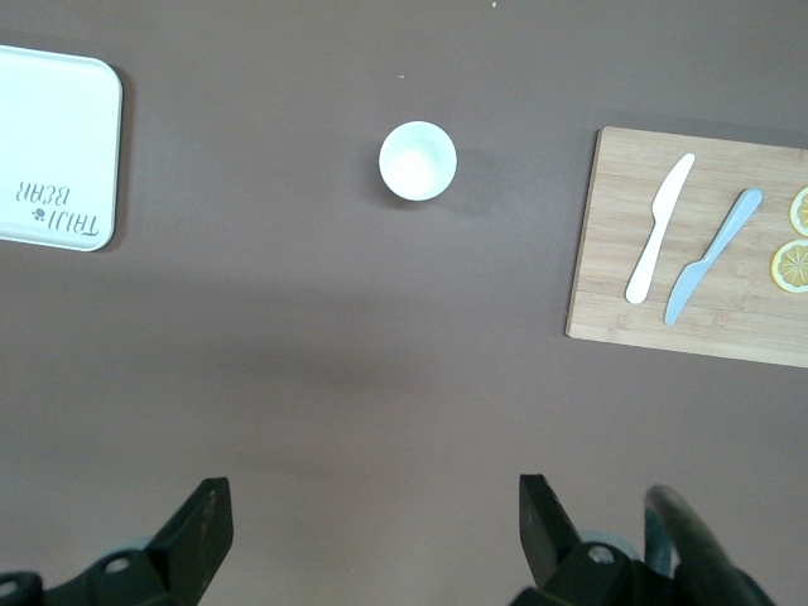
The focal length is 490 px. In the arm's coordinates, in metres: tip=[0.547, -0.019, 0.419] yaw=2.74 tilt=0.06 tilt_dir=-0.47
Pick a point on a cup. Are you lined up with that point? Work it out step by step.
Cup: at (417, 157)
Where the gripper would land: (416, 315)
Gap right in the image ~ 0.005 m
Gap up in the image ~ 0.176 m
Image right, in the arm's axes = (cos(yaw), sin(yaw)) = (cos(2.74), sin(2.74)) = (-0.920, 0.391)
Image up, in the arm's axes = (-sin(yaw), cos(yaw)) = (-0.391, -0.920)
Move = gap right * image right + gap up * image up = 0.005 * (-0.920, 0.391) + 0.176 * (-0.391, -0.920) = (-0.073, -0.160) m
Target = tip + move = (0.547, -0.019) + (-0.073, -0.160) = (0.474, -0.179) m
Distance to move = sqrt((-0.073)**2 + (-0.160)**2) = 0.176 m
Lined up (within 0.02 m)? 0.176 >= 0.02, so no
